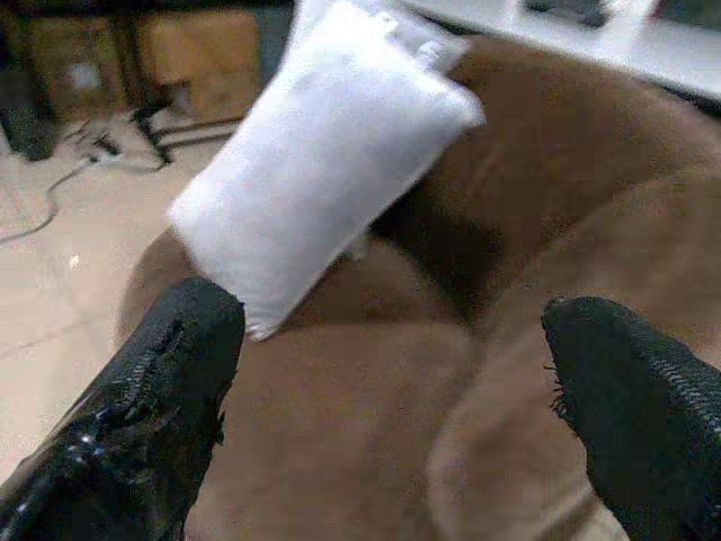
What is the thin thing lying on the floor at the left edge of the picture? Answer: It looks like a grey cable or cord.
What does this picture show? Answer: A blurry view past two black gripper fingers shows a white, pillow-like object on a soft brown seat, with a pale tiled floor and cardboard boxes behind it.
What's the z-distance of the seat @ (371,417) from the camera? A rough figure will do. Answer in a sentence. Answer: Its depth is about 56 centimetres.
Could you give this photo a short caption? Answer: White pillow over a brown cushioned seat
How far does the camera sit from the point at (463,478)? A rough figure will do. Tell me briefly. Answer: 40 centimetres or so.
